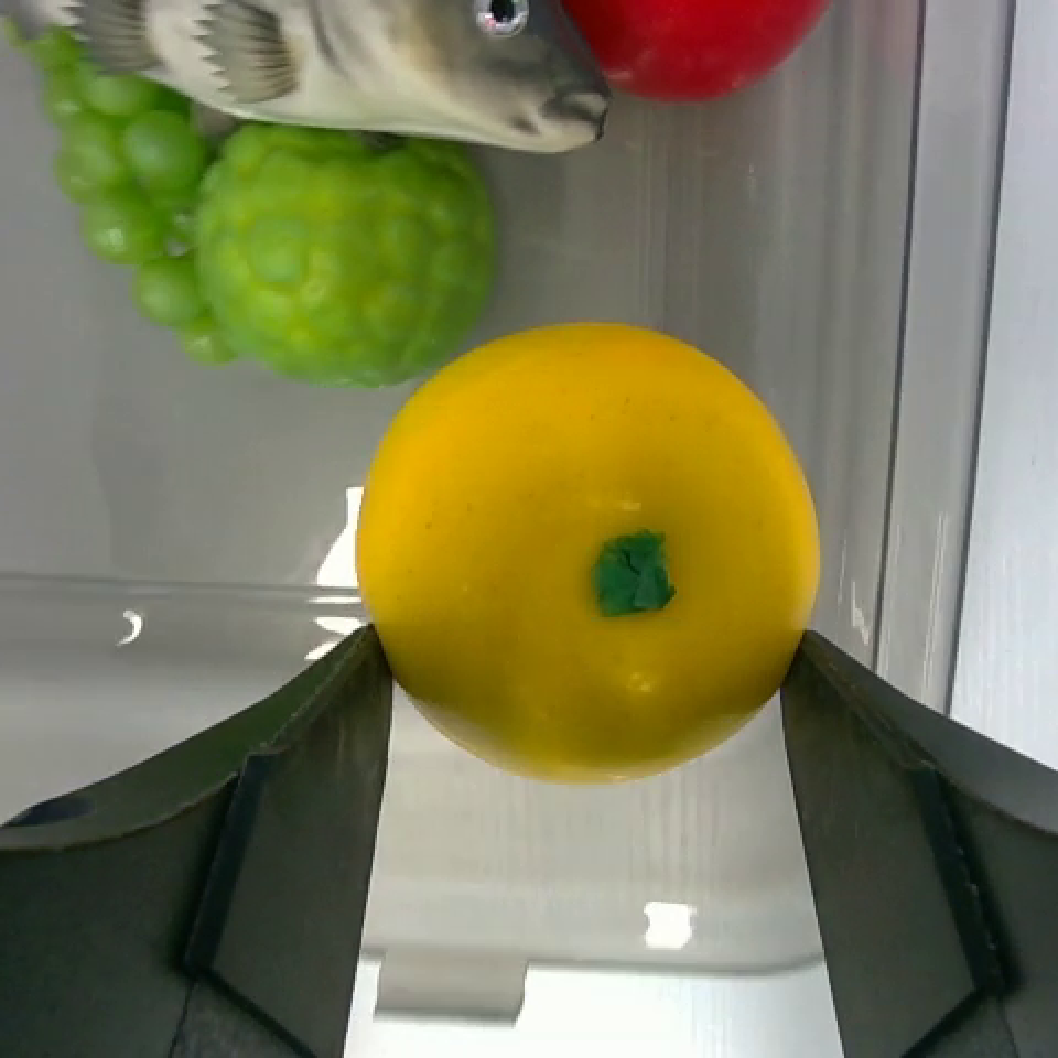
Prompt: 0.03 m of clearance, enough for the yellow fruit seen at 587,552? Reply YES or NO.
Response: NO.

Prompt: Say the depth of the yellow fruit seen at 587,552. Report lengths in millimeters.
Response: 119 mm.

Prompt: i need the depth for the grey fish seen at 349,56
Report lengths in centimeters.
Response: 17.2 cm.

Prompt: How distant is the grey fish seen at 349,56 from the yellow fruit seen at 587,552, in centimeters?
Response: 12.2 cm.

